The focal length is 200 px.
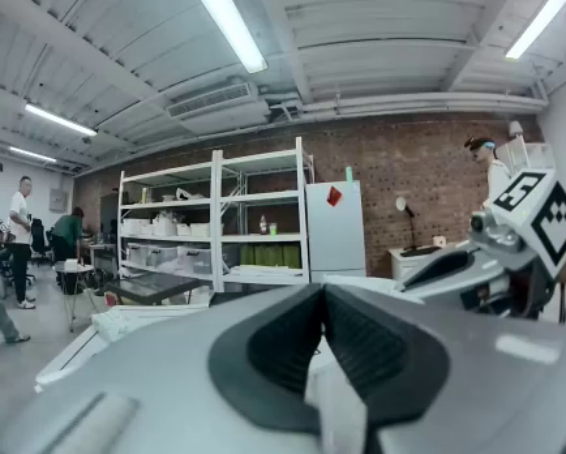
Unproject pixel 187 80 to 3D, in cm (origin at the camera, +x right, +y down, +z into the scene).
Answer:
(-130.1, -177.7, 199.0)

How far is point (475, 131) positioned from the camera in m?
1.77

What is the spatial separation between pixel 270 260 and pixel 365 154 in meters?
1.80

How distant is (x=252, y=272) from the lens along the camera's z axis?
7.137ft

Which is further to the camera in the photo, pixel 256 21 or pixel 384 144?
pixel 384 144

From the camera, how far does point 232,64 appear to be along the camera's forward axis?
69.98 inches

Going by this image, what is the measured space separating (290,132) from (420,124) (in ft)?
6.22

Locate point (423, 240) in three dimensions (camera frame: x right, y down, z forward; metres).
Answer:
(1.747, 0.239, 2.130)

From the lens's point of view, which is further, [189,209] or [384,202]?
[189,209]

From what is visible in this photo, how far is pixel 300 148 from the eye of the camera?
1887 millimetres

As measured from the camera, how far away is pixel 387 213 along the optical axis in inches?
88.92

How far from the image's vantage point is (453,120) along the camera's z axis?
1.87m

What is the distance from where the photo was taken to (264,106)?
7.146 ft

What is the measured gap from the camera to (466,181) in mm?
1895

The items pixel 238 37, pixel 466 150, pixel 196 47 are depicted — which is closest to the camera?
pixel 238 37

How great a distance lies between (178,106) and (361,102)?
2.42 metres

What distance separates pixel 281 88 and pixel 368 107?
1211 mm

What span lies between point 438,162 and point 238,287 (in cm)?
320.2

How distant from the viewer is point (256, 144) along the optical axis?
281.3cm

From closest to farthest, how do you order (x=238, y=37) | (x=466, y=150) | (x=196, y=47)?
(x=238, y=37) → (x=196, y=47) → (x=466, y=150)

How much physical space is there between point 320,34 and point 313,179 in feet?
5.56

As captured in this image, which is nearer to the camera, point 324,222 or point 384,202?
point 324,222

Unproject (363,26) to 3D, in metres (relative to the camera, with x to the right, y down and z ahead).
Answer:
(0.704, -1.890, 1.165)
